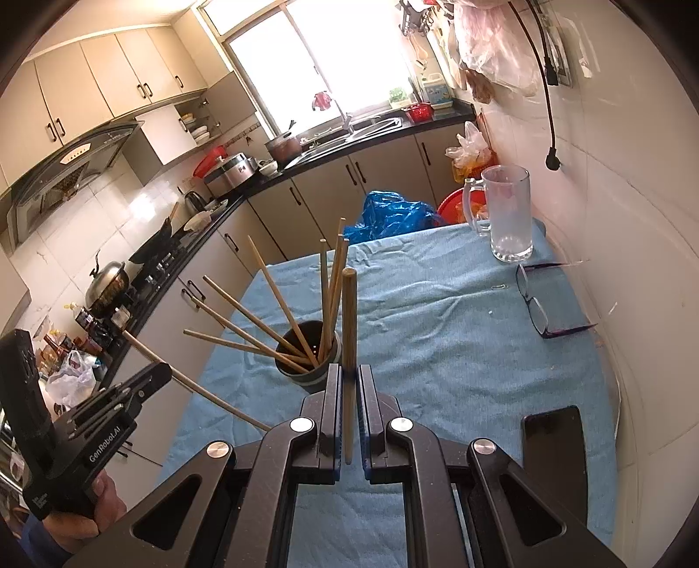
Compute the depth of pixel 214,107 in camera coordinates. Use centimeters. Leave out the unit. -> 150
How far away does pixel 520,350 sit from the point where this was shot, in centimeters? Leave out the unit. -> 29
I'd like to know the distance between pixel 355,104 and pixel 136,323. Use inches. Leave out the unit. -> 73
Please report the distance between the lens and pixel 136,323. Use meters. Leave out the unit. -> 0.84
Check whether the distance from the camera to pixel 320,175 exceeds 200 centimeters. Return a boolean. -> false
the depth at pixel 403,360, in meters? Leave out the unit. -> 0.36
